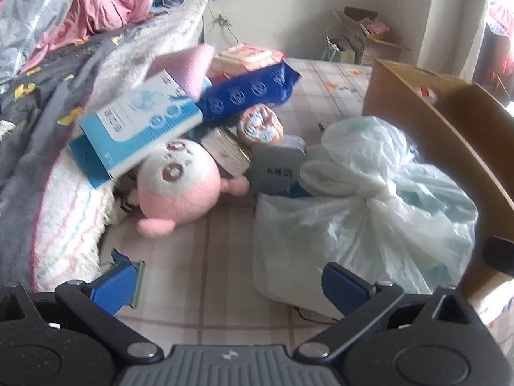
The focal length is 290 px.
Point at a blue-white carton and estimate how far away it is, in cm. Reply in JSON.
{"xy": [140, 122], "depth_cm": 27.4}
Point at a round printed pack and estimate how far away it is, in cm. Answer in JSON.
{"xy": [261, 124], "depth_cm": 30.9}
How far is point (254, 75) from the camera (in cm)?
31.2
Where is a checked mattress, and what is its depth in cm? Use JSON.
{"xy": [211, 243], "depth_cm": 29.7}
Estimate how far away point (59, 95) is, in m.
0.450
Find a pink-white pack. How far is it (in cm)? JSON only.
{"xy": [249, 56], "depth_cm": 54.0}
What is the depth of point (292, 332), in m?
0.232
